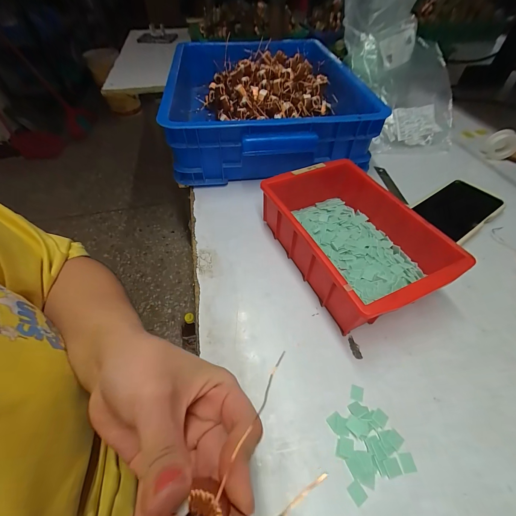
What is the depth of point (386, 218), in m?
0.256
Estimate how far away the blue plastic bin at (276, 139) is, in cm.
49.4
